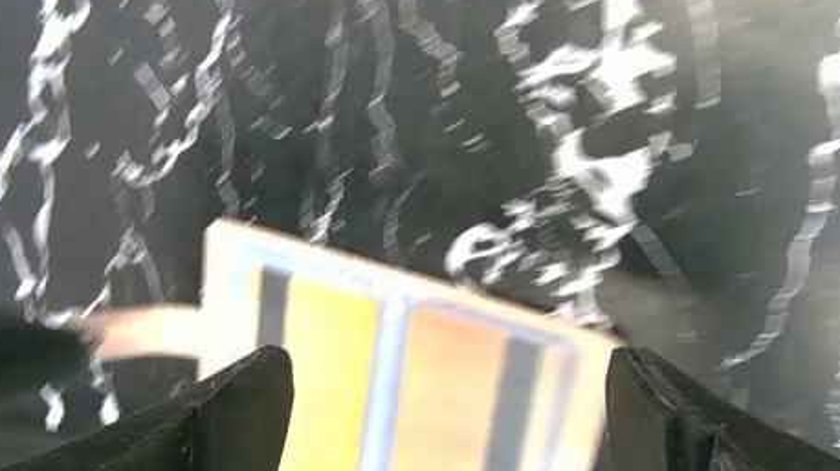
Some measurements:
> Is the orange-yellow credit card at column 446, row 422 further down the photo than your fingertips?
Yes.
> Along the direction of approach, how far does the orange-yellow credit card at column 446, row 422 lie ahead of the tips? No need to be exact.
Looks like 4 cm.
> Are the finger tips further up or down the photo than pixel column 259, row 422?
In the photo, the finger tips appear further up.
